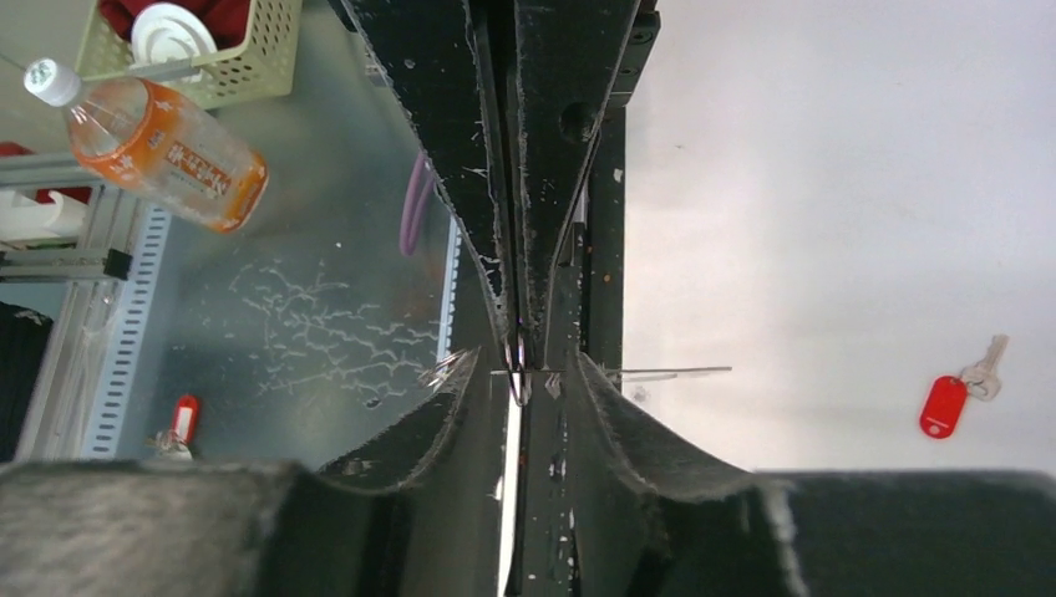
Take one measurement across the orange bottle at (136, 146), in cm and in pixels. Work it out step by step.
Actual size ≈ 9.1 cm
Edge pixels: (118, 184), (166, 88)
Size in pixels = √((166 - 118)² + (184 - 88)²) = 107 px
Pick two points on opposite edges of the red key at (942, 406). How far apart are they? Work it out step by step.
Actual size ≈ 4.8 cm
Edge pixels: (931, 436), (955, 377)
Size in pixels = √((955 - 931)² + (436 - 377)²) = 64 px
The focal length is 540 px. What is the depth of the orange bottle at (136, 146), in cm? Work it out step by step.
Distance = focal length × actual size / size in pixels = 540 × 9.1 / 107 = 45.9 cm
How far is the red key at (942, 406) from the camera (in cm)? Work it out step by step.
Distance = focal length × actual size / size in pixels = 540 × 4.8 / 64 = 40.5 cm
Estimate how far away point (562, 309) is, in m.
0.478
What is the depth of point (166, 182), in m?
0.469
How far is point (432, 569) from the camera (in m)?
0.064
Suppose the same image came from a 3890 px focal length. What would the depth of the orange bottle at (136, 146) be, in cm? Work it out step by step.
Distance = focal length × actual size / size in pixels = 3890 × 9.1 / 107 = 330.8 cm
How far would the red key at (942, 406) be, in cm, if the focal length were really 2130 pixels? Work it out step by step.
Distance = focal length × actual size / size in pixels = 2130 × 4.8 / 64 = 159.8 cm
